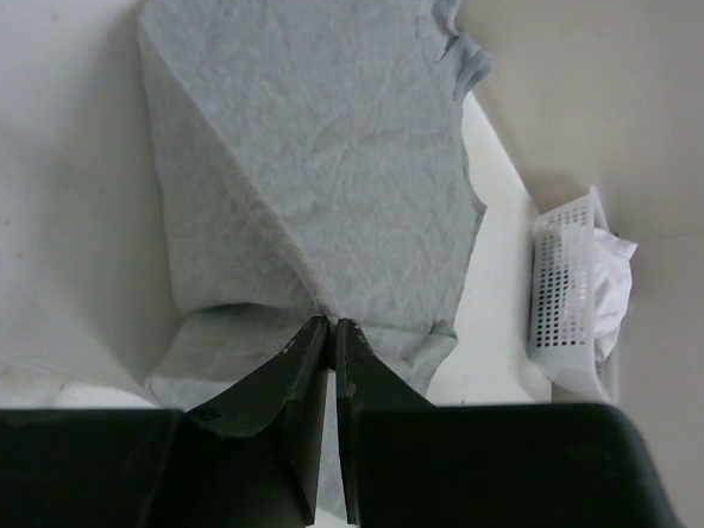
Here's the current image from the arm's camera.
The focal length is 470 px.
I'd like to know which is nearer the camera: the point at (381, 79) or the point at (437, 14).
point at (381, 79)
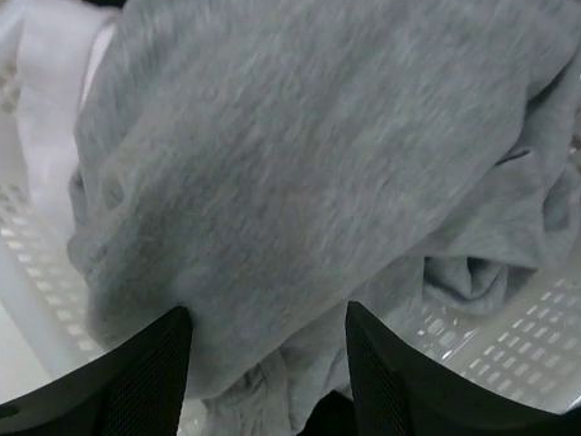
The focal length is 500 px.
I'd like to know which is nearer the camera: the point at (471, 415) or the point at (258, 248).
point at (471, 415)
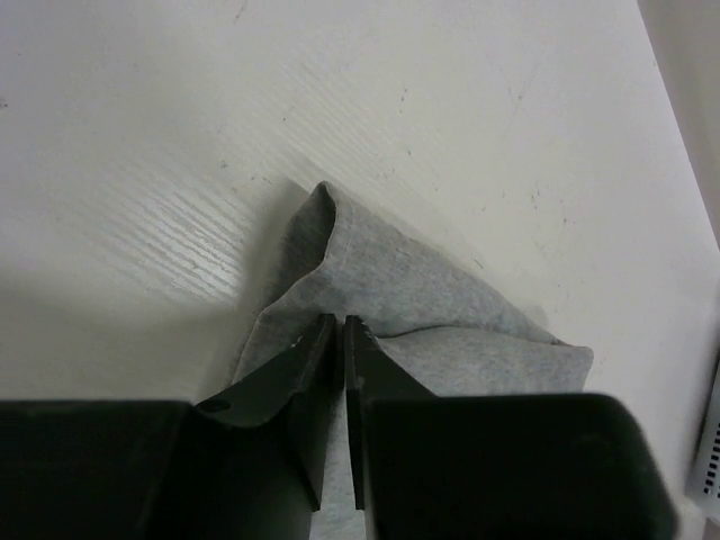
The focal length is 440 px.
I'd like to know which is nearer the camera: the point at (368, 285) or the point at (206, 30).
point at (206, 30)
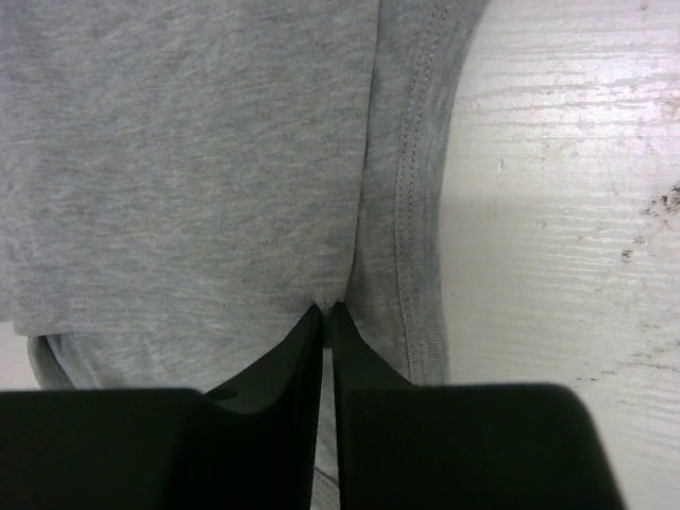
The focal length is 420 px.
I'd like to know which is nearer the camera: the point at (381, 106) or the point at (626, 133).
point at (626, 133)
